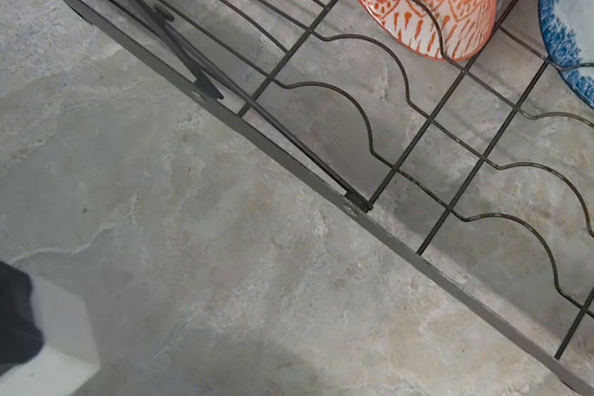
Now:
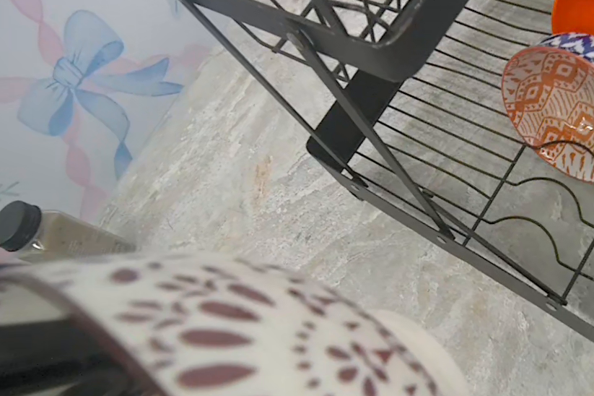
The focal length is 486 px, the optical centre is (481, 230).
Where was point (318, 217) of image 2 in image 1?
[13, 37]
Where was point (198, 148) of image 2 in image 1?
out of view
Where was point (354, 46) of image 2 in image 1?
out of view
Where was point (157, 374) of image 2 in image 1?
moved
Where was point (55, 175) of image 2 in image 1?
out of view
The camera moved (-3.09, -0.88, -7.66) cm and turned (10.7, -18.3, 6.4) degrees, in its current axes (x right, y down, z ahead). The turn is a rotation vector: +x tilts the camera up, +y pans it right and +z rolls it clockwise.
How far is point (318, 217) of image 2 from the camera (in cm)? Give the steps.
Same point in image 1: (13, 37)
Lens distortion: small, but non-square pixels can throw off triangulation
Depth by eye ≈ 47.3 cm
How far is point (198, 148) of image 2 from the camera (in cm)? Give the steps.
Same point in image 1: out of view, so can't triangulate
Depth by eye ≈ 56.4 cm
